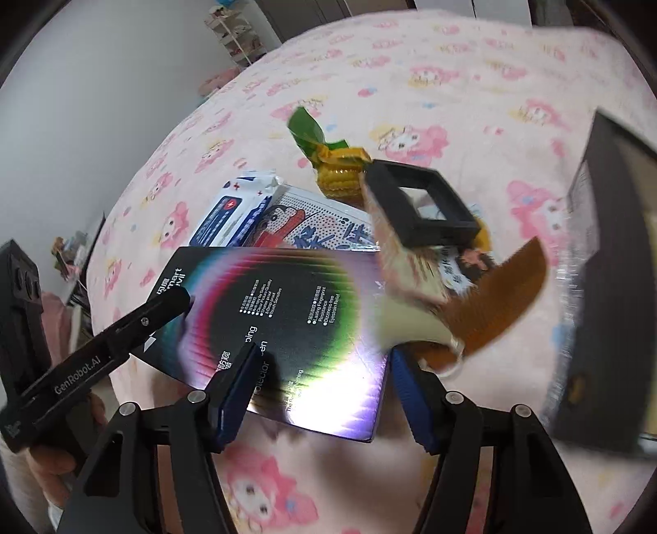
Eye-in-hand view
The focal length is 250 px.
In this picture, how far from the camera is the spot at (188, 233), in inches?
12
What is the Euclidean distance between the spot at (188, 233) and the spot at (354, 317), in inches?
11
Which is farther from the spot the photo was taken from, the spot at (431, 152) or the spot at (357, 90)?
spot at (357, 90)
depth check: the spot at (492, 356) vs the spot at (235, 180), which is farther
spot at (235, 180)
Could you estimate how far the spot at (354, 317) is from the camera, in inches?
5
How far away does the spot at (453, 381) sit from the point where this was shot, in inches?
6
